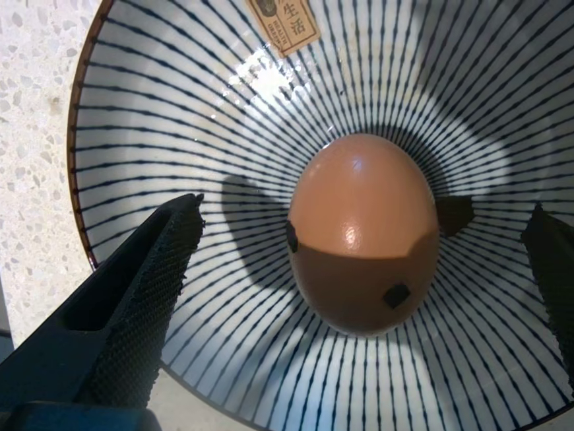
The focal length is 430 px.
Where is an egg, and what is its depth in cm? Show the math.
Position in the image: (361, 232)
Endpoints: (317, 314), (409, 156)
Apparent size = √((409 - 317)² + (314 - 156)²) = 183 px
Actual size ≈ 5.1 cm
Depth = focal length × actual size / apparent size = 430 × 5.1 / 183 = 12.0 cm
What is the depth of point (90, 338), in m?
0.08
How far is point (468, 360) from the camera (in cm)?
16.3
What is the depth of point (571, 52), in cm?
11.8
